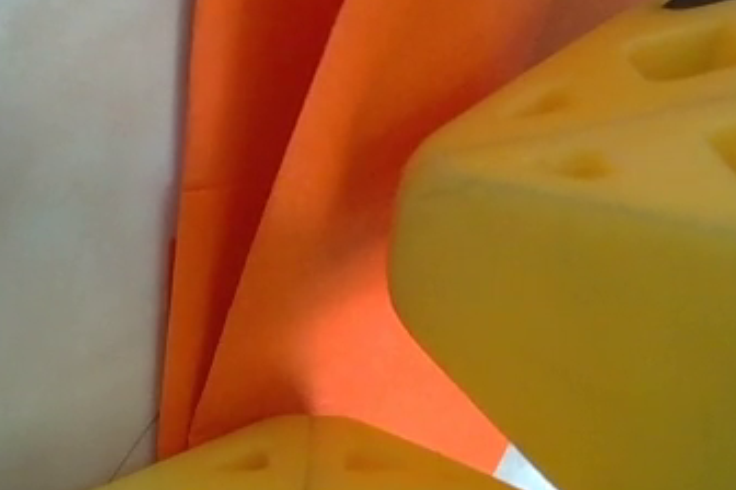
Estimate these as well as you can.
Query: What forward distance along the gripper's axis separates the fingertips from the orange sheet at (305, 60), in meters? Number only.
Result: 0.011
